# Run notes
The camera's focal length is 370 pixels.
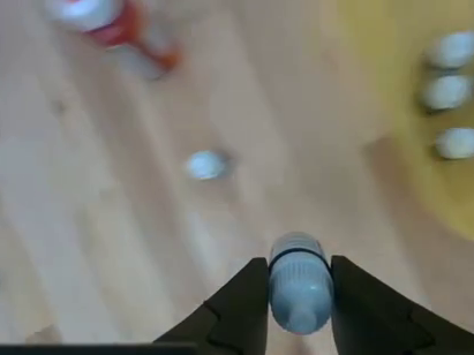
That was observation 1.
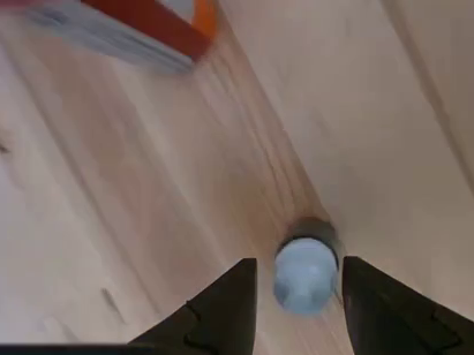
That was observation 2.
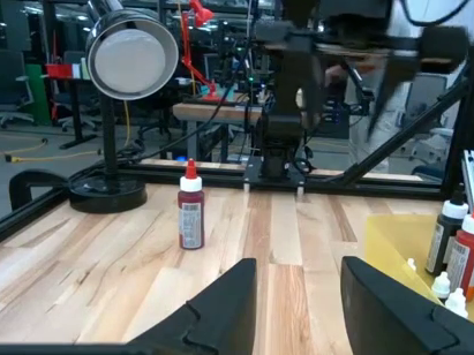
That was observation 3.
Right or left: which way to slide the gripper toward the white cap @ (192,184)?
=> left
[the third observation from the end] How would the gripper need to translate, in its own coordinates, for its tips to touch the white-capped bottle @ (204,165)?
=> left: 0.05 m / up: 0.00 m / forward: 0.13 m
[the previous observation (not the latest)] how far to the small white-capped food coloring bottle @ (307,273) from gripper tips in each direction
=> right: 0.00 m / up: 0.01 m / back: 0.01 m
